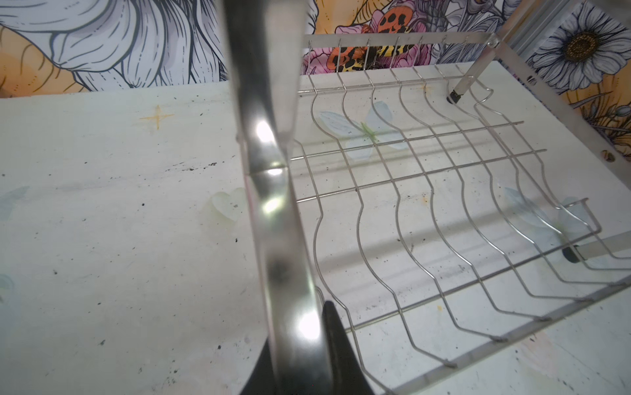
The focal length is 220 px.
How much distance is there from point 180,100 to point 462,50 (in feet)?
1.614

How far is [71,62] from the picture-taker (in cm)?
23.6

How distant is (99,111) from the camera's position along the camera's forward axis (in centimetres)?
24.1

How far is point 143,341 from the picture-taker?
15.7cm

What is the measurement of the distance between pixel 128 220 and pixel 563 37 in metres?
0.682

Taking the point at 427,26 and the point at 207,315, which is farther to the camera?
the point at 427,26

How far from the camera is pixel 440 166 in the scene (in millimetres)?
266

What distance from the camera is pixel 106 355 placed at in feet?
0.495

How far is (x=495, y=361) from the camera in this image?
17.8cm

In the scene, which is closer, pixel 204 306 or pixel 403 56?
pixel 204 306

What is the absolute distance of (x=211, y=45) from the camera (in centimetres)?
26.5

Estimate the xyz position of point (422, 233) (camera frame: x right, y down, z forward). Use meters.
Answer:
(0.112, 0.039, 0.219)

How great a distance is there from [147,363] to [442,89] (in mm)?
474

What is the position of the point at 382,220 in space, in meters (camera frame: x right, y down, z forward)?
(0.074, 0.027, 0.221)

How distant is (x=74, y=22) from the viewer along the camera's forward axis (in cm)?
21.4

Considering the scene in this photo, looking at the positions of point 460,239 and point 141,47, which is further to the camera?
point 141,47

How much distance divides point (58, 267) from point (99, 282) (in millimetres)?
34
